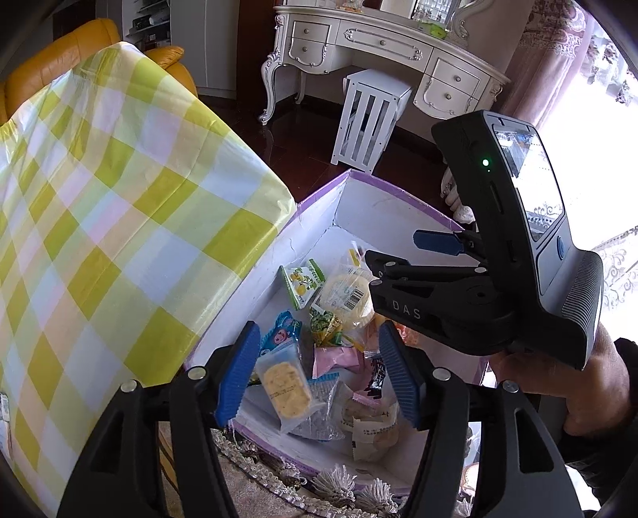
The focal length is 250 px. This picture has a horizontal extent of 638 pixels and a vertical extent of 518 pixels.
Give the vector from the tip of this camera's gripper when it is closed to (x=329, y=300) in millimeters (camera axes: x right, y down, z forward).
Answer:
(12, 6, 151)

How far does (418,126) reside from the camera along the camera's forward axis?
4.484 feet

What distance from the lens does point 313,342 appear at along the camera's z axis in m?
0.262

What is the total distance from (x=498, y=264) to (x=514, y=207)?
0.024 meters

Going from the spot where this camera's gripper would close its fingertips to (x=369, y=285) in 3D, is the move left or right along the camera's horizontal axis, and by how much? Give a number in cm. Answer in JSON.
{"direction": "right", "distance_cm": 3.0}

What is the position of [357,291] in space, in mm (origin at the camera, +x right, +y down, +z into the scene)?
(42, 30, 280)

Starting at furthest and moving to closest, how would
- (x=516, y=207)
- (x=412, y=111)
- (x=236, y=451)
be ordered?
(x=412, y=111) → (x=236, y=451) → (x=516, y=207)

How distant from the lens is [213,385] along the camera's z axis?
0.230 ft

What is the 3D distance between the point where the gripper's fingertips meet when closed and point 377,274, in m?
0.075

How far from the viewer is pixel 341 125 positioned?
997mm

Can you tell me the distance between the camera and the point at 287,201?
22.5 centimetres

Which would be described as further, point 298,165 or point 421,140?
point 421,140

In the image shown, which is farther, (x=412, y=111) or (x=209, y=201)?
(x=412, y=111)

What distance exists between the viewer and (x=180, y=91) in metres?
0.177

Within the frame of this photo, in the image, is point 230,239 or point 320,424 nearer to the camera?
point 230,239

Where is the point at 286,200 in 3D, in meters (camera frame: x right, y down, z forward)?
(-0.032, -0.061, 0.224)

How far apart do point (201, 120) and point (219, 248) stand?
0.134m

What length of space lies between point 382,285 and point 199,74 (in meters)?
2.199

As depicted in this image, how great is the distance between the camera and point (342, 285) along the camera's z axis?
287 millimetres

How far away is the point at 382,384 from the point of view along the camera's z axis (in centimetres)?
25.6

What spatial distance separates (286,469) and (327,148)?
4.630 feet

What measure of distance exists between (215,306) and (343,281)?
160 mm

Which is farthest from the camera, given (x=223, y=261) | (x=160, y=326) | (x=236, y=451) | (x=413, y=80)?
(x=413, y=80)

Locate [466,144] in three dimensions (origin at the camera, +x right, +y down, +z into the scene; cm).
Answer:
(5.6, -4.6, 7.3)

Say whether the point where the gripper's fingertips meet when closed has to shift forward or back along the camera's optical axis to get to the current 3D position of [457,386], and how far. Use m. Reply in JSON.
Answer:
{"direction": "back", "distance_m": 0.067}

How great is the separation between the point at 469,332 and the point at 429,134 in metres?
1.722

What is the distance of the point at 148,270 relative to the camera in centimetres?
16.8
